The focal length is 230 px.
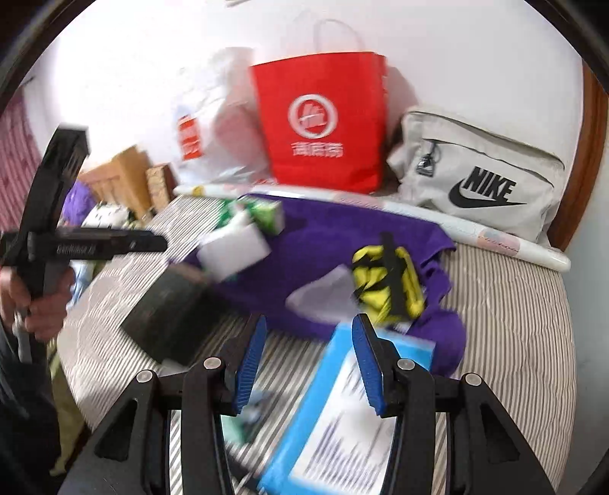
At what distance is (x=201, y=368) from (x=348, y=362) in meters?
0.132

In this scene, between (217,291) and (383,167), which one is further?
(383,167)

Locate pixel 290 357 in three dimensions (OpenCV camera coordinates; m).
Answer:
(-0.020, 0.107, 0.238)

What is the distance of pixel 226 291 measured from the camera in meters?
0.261

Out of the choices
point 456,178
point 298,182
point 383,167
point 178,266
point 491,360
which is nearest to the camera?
point 491,360

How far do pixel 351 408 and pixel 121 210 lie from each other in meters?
1.428

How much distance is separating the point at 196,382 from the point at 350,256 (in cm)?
28.4

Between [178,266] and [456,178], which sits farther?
[456,178]

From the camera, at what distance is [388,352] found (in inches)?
3.18

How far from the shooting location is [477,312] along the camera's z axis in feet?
0.791

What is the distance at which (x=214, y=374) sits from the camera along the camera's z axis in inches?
2.47

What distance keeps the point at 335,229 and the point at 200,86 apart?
406mm

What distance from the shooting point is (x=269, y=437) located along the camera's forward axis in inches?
6.92

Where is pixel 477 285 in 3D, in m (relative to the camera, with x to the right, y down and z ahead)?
(0.239, 0.037, 0.269)

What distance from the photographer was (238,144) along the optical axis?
43.1cm

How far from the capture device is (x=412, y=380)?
0.063 metres

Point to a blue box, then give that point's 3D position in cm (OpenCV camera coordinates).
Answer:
[343, 411], at (2.4, 11.0, 14.3)

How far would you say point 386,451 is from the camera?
116 millimetres
